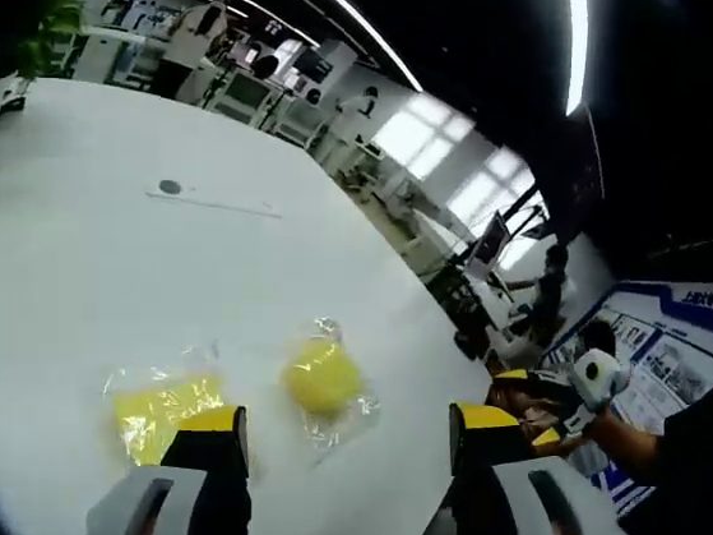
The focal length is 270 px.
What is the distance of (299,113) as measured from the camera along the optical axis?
2.657m

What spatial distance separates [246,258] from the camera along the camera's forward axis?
1.202 feet

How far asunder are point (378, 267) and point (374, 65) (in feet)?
22.336

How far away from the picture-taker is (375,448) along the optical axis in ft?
0.875

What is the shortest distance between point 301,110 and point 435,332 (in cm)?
290.5

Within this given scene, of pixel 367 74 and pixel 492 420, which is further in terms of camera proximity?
pixel 367 74

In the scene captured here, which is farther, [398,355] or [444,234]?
[444,234]

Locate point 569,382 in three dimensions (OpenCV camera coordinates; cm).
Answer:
(30.4, 15.6, 26.7)

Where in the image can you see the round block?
(322, 378)

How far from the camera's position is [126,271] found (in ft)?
0.684

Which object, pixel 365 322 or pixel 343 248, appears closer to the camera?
pixel 365 322

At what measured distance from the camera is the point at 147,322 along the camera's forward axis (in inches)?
7.66

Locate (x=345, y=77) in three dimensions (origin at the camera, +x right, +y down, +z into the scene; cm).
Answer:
(-25.9, -493.4, 573.6)

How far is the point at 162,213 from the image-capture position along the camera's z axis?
0.300 m

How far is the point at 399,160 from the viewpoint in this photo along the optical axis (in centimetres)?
512.3

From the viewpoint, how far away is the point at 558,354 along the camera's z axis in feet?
9.761

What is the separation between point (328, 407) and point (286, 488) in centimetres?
9.6

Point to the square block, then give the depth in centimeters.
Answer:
[167,413], 12.7 centimeters

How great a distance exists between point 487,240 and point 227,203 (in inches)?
32.26
